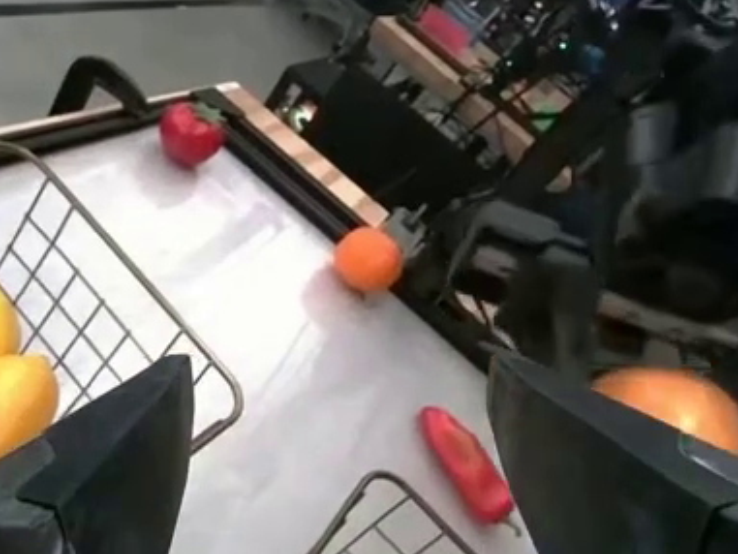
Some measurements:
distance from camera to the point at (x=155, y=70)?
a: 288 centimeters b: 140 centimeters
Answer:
a: 288 centimeters
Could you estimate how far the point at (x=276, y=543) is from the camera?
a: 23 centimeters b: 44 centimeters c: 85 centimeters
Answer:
b: 44 centimeters
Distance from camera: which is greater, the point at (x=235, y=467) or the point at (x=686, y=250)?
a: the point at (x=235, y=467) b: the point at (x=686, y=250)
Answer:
a: the point at (x=235, y=467)
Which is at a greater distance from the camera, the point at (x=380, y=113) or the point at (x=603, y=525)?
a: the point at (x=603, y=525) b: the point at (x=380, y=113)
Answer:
b: the point at (x=380, y=113)
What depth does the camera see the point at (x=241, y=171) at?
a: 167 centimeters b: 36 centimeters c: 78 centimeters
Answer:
c: 78 centimeters
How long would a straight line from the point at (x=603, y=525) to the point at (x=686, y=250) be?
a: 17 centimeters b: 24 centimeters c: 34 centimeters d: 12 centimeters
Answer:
b: 24 centimeters
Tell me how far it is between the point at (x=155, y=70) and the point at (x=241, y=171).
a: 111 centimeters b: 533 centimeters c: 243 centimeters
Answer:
c: 243 centimeters
